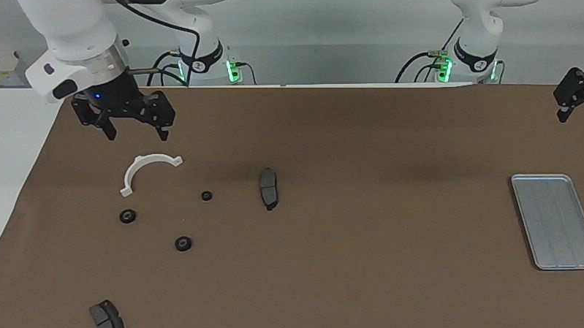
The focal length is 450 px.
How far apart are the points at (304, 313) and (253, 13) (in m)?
1.301
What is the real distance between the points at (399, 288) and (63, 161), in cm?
84.2
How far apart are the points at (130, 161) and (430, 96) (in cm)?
79.1
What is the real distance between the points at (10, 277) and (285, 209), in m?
0.563
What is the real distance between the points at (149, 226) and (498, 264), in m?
0.754
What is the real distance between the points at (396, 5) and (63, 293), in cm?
147.1
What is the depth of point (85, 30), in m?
0.570
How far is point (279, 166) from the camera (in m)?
1.082
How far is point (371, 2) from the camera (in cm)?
175.7
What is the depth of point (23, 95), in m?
1.203
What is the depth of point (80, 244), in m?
0.949
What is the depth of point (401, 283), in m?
0.913
